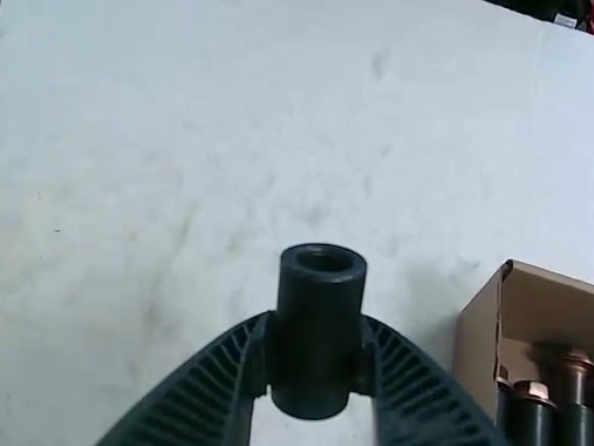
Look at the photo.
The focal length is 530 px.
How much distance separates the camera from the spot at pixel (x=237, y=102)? It's about 31.2 centimeters away.
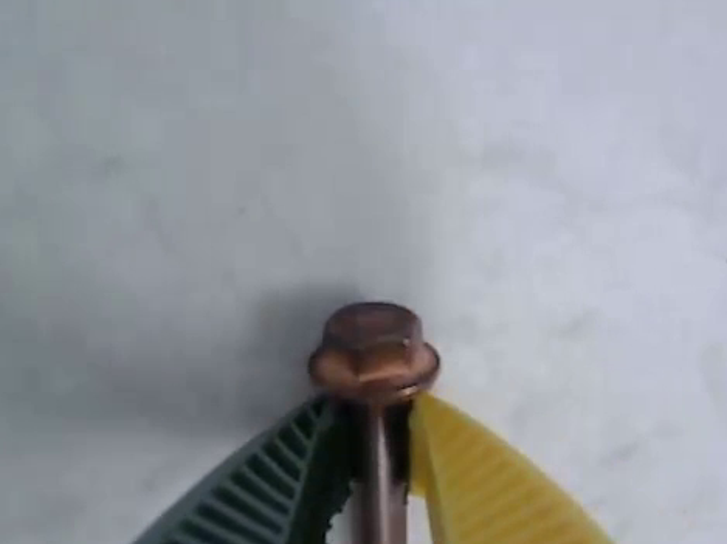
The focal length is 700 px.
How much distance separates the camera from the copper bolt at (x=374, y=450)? It's about 11.5 centimeters away.
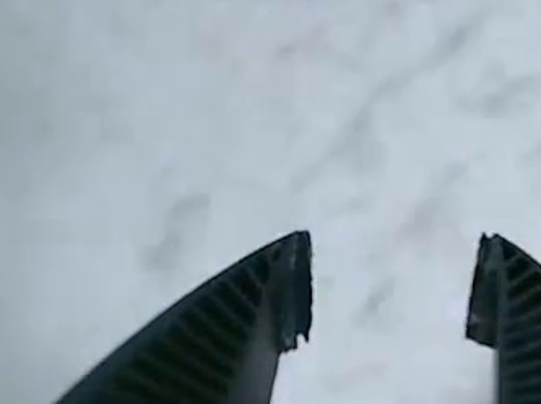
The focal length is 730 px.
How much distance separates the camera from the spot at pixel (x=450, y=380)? It's about 25.0 centimeters away.
